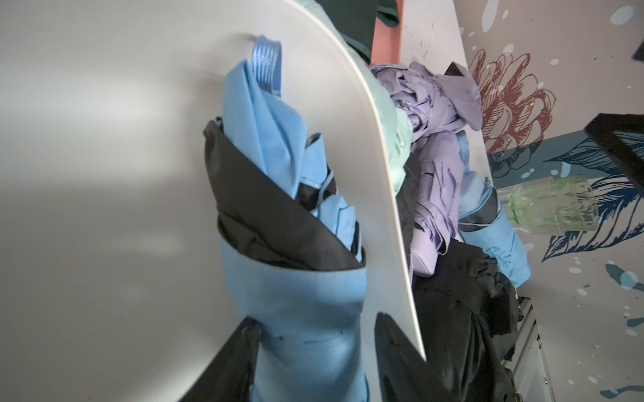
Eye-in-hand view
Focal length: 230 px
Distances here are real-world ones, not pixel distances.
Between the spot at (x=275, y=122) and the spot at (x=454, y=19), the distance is 58.4 cm.
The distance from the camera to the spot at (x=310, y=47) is 9.7 cm.
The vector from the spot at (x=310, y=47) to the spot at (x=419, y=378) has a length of 11.6 cm.
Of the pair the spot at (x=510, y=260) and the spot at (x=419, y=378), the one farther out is the spot at (x=510, y=260).
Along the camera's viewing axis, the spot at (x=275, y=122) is 8.3 cm out.
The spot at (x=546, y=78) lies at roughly 42.8 cm from the camera.
